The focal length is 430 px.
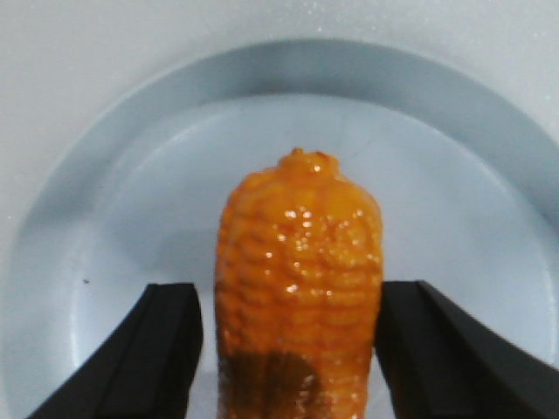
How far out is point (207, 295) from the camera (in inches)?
5.45

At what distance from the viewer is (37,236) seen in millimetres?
132

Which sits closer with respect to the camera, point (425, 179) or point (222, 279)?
point (222, 279)

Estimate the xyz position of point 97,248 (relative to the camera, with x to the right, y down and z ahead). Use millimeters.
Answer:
(-56, 15, 136)

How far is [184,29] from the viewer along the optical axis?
0.134m

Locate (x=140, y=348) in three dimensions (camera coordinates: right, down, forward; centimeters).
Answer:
(-2.7, 2.9, 8.4)

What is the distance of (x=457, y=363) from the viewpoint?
0.268ft

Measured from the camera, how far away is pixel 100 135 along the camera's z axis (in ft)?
0.422

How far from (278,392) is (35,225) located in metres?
0.087

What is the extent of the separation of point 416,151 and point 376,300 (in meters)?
0.054

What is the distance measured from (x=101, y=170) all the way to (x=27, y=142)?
0.026 metres

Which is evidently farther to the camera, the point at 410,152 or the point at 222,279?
the point at 410,152

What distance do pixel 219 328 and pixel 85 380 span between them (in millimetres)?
36

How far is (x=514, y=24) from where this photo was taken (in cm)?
13.1

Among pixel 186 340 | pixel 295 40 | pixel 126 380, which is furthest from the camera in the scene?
pixel 295 40

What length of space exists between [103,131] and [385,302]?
93mm

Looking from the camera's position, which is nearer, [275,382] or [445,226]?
[275,382]

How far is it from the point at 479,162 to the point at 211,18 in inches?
3.70

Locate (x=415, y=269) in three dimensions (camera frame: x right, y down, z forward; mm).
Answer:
(45, 22, 139)

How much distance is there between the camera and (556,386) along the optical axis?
68mm

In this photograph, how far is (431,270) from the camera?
13.9cm

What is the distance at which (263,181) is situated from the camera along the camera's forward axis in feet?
0.347

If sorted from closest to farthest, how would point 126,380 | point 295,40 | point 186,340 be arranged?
point 126,380
point 186,340
point 295,40
